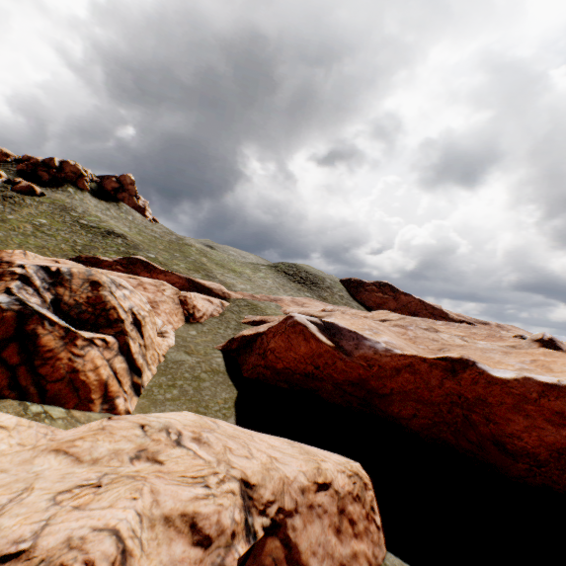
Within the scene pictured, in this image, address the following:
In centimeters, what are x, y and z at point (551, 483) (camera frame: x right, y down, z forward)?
(1592, 1188, 1881)

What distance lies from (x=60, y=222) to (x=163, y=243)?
15.4 metres

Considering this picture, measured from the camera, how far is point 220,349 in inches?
1049

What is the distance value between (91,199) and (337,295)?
5024 centimetres

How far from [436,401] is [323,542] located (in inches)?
481

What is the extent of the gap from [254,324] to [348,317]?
453 inches

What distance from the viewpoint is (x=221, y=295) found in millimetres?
38447

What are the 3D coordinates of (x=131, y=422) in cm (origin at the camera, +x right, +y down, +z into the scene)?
(-569, 525, 1215)

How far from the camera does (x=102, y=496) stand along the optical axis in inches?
327

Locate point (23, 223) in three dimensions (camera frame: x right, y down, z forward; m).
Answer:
(-32.86, -7.49, 40.30)

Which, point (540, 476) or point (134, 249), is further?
point (134, 249)

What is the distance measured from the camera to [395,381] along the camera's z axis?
2031 cm

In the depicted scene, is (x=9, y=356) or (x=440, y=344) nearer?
(x=9, y=356)

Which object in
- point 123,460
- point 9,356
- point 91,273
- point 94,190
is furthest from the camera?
point 94,190

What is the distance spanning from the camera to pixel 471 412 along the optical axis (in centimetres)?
1938

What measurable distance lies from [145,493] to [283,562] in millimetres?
5123

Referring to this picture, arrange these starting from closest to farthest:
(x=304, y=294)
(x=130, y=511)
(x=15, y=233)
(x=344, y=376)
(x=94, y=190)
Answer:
(x=130, y=511)
(x=344, y=376)
(x=15, y=233)
(x=304, y=294)
(x=94, y=190)

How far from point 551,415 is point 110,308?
82.7 feet

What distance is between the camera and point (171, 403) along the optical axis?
60.0 ft

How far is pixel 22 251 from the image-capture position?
25.0 metres

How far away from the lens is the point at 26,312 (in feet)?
46.4

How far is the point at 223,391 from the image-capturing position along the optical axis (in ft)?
68.4

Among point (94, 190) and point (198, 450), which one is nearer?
point (198, 450)
